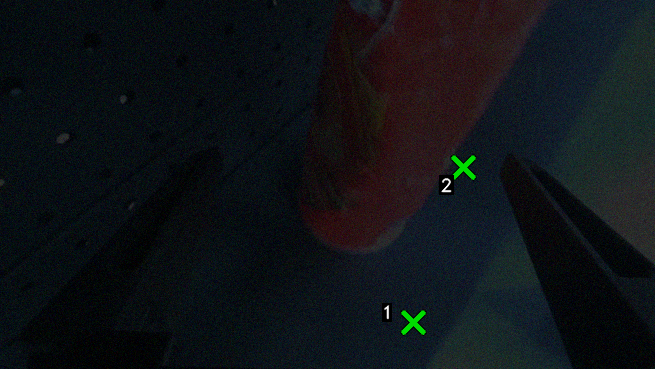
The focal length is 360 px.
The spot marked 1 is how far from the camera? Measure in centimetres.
about 18.9 cm

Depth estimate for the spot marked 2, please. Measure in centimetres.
about 23.7 cm

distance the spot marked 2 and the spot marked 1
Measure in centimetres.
about 10.6 cm

